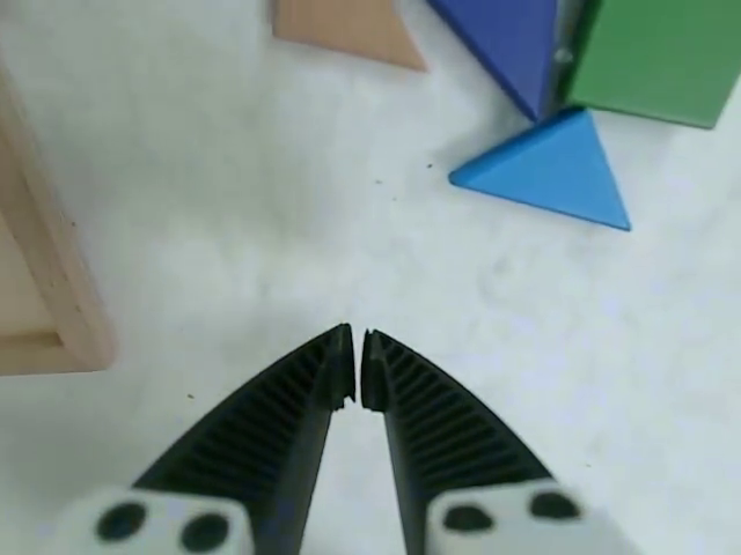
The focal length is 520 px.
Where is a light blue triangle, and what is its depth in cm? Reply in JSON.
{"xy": [556, 175], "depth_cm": 12.6}
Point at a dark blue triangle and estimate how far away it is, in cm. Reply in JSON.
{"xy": [504, 34], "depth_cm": 11.3}
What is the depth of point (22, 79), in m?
0.13
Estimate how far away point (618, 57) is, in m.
0.11
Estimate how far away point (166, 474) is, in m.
0.08
